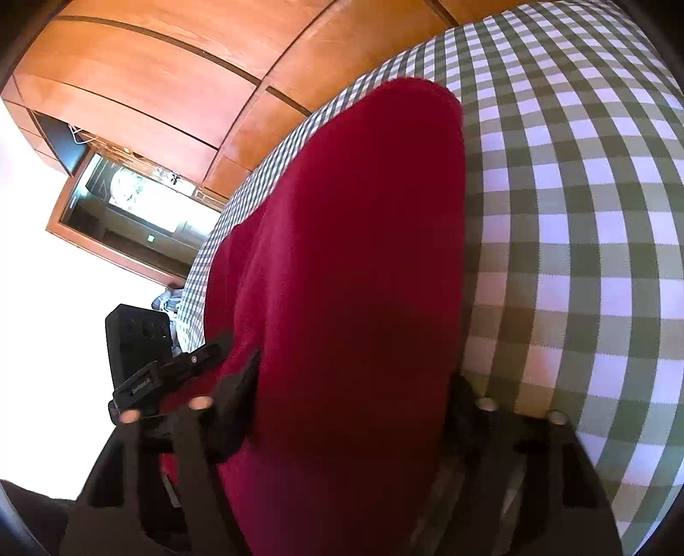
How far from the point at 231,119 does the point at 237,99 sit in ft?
0.302

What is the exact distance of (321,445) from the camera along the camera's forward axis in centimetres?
7.2

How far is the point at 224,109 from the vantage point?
52.8 cm

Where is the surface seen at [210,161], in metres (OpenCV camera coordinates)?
(-0.470, -0.446, 0.769)

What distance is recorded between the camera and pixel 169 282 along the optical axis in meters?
2.020

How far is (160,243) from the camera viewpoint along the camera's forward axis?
2.762m

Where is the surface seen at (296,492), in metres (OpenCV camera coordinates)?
(-0.016, 0.071, 0.069)

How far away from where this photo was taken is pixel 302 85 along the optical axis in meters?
0.432

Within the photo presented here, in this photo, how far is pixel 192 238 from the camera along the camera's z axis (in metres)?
2.890

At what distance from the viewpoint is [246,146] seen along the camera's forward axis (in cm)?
68.5

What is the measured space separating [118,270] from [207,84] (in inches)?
84.65

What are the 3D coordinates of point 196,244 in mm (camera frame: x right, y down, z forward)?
(-1853, -534, 2923)

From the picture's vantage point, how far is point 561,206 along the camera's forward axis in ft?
0.222

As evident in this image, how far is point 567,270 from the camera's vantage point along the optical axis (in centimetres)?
6.3
